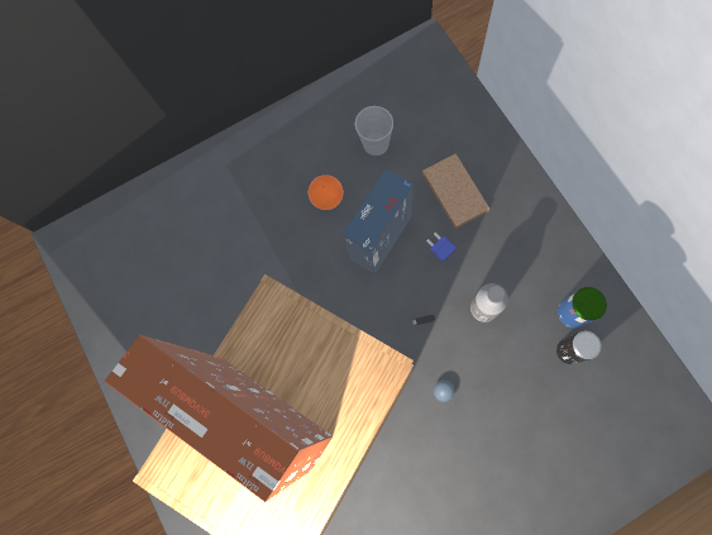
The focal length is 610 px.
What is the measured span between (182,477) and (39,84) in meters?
0.701

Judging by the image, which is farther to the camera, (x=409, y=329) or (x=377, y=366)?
(x=409, y=329)

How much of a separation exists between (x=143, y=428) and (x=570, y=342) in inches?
34.48

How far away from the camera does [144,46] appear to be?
1102mm

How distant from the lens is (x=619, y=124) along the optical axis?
1.341 m

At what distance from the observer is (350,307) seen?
1312mm

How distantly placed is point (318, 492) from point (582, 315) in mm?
605

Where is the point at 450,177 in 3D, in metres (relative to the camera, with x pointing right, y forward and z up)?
(0.212, 1.338, 0.199)

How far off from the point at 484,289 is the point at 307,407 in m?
0.450

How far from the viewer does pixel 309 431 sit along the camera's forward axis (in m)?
0.760

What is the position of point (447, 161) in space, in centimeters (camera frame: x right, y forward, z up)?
(20.5, 134.8, 23.7)

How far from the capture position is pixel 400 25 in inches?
57.75

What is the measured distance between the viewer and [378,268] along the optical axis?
1.326 meters

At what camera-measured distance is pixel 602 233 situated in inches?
67.22

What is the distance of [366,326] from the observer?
4.267 feet
